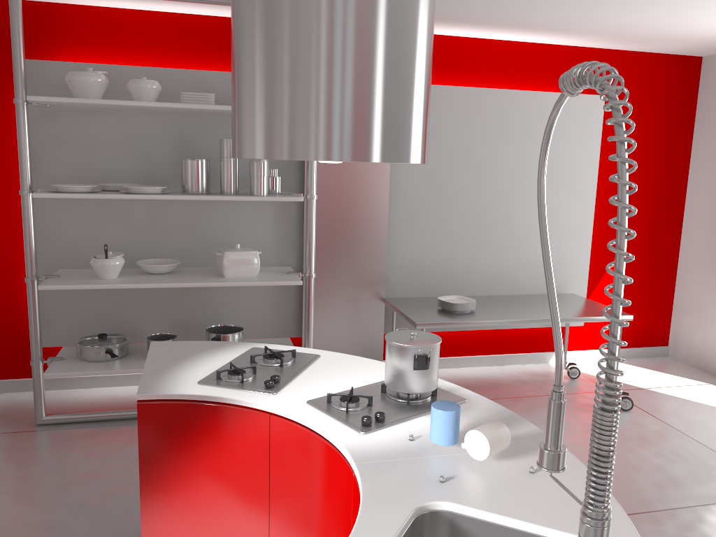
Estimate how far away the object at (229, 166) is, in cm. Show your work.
Edge pixels: (228, 138), (229, 195)
True size ≈ 33.8 cm
Size in the image = √((229 − 228)² + (195 − 138)²) = 57 px
Focal length ≈ 620 px
Depth = focal length × true size ÷ size in the image = 620 × 33.8 ÷ 57 = 367.6 cm
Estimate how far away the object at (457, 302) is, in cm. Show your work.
Edge pixels: (438, 297), (475, 302)
True size ≈ 25.8 cm
Size in the image = √((475 − 438)² + (302 − 297)²) = 37 px
Depth = focal length × true size ÷ size in the image = 620 × 25.8 ÷ 37 = 432.3 cm
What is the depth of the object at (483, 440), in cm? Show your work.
Edge pixels: (466, 451), (508, 428)
True size ≈ 12.7 cm
Size in the image = √((508 − 466)² + (451 − 428)²) = 48 px
Depth = focal length × true size ÷ size in the image = 620 × 12.7 ÷ 48 = 164.0 cm
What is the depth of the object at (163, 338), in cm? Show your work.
Edge pixels: (146, 346), (176, 335)
True size ≈ 20.0 cm
Size in the image = √((176 − 146)² + (346 − 335)²) = 32 px
Depth = focal length × true size ÷ size in the image = 620 × 20.0 ÷ 32 = 387.5 cm
